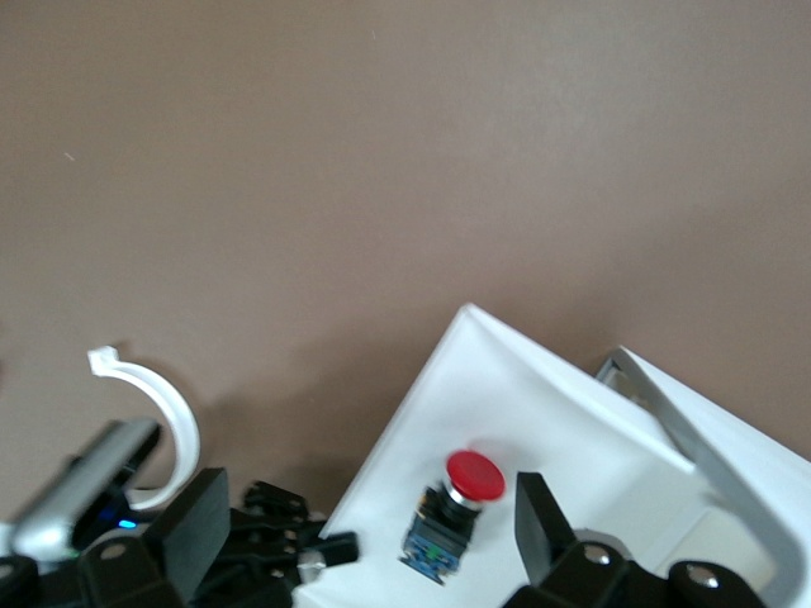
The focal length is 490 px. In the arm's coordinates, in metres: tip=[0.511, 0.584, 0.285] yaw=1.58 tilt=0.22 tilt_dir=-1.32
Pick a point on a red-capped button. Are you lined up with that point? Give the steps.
Red-capped button: at (477, 478)
Where the gripper would land: (442, 358)
Gap right in the image ≈ 0.024 m
Gap up in the image ≈ -0.070 m
Image right, in the arm's axes = (cos(yaw), sin(yaw)) = (cos(1.58), sin(1.58)) = (-0.009, 1.000)
Image up, in the arm's axes = (-sin(yaw), cos(yaw)) = (-1.000, -0.009)
Move = gap right × image right + gap up × image up = 0.024 × (-0.009, 1.000) + (-0.070) × (-1.000, -0.009) = (0.070, 0.025) m
New position = tip + move = (0.511, 0.584) + (0.070, 0.025) = (0.581, 0.609) m
Length of the move = √(0.070² + 0.025²) = 0.074 m
Lined up (within 0.02 m)? 0.074 ≥ 0.02, so no
